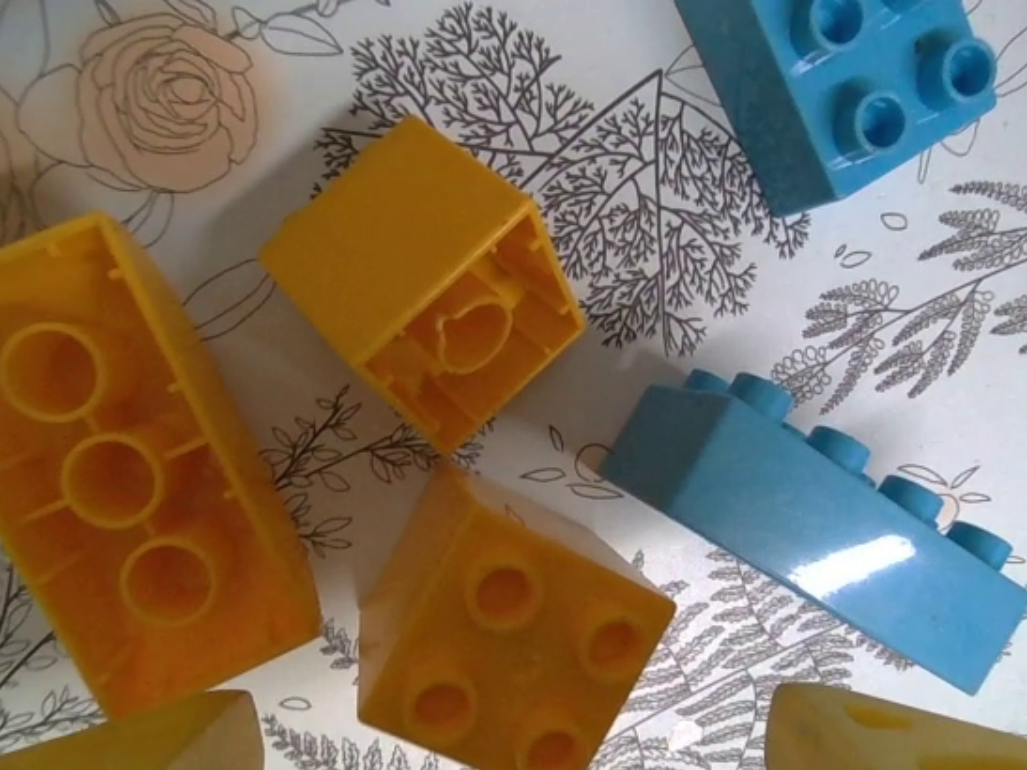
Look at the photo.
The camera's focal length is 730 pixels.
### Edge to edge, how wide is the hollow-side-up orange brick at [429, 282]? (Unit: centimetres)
I'd say 4.2 centimetres.

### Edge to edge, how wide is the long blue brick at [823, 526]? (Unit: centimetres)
I'd say 2.4 centimetres.

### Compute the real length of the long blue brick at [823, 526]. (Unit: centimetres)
Approximately 6.9 centimetres.

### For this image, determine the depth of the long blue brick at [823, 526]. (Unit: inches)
Around 4.2 inches.

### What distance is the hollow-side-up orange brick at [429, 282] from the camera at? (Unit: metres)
0.092 metres.

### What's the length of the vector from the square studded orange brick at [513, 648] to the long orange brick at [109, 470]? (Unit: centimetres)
roughly 6.1 centimetres

